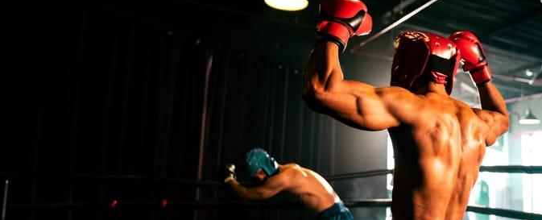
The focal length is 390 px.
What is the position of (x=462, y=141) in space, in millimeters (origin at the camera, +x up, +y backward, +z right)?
(-113, -1383, 694)

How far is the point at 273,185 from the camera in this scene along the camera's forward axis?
2846 millimetres

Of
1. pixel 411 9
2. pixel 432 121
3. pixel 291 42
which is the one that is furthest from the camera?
pixel 291 42

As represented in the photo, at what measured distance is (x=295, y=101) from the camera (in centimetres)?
604

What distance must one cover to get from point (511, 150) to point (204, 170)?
928 centimetres

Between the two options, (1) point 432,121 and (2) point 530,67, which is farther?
(2) point 530,67

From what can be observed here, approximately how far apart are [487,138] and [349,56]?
195 inches

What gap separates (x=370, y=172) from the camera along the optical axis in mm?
3343

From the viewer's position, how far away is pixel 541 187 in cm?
969

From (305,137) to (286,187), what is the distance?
10.4 feet

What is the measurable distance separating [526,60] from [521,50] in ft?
3.17

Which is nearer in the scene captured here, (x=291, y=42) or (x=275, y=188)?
(x=275, y=188)

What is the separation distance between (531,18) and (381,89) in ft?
19.9

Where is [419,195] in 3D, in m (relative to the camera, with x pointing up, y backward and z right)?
(-0.28, -1.28, 0.50)

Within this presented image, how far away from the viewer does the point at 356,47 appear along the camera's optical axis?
5930 mm

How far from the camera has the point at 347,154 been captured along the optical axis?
631 centimetres

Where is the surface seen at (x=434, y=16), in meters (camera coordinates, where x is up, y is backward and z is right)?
(1.44, -5.95, 2.53)

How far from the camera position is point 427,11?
228 inches

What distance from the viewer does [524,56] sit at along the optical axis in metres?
7.65

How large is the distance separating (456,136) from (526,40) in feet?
22.5

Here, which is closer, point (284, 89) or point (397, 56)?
point (397, 56)

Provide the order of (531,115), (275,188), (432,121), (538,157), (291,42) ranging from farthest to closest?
(538,157)
(531,115)
(291,42)
(275,188)
(432,121)

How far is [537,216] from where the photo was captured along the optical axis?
196cm
